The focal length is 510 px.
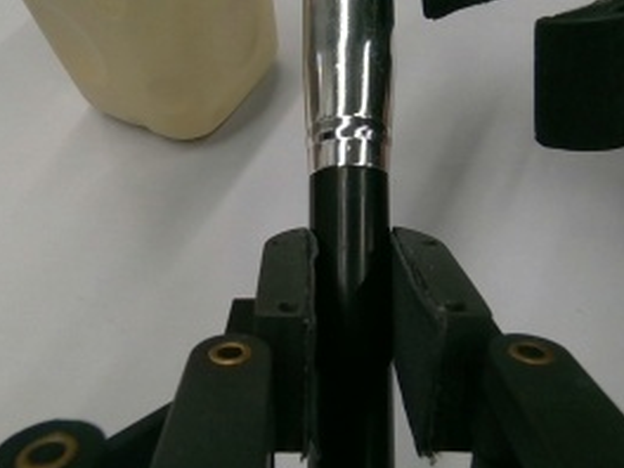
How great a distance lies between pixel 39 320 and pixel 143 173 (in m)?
0.08

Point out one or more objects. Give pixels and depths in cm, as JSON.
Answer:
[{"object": "black handle", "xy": [348, 232], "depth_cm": 8.6}]

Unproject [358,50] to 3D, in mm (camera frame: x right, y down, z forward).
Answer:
(8, -31, 88)

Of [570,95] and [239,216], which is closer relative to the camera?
[570,95]

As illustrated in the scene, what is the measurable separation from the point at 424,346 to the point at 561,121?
4.6 cm

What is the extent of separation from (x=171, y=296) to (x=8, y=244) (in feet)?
0.26

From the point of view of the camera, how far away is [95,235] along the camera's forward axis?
215 millimetres

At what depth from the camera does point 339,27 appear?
8.9 centimetres

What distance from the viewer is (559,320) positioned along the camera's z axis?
182 millimetres

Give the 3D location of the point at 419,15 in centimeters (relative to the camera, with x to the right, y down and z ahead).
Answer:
(5.7, -11.7, 27.7)

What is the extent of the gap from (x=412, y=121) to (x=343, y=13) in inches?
6.04

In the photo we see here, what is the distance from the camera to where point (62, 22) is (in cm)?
19.5

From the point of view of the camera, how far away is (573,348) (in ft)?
0.58

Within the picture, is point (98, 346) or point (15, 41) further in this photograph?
point (15, 41)

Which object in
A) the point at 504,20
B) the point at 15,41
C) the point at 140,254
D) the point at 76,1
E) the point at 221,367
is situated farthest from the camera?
the point at 15,41

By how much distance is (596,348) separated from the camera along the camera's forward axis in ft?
0.57

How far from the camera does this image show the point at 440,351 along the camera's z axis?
7.2 centimetres

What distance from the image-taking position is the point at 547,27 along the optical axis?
0.08m
